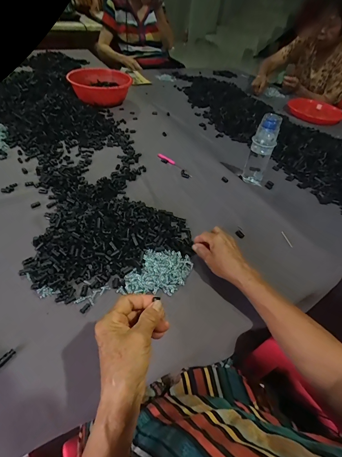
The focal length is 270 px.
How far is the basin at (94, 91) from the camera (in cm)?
99.6
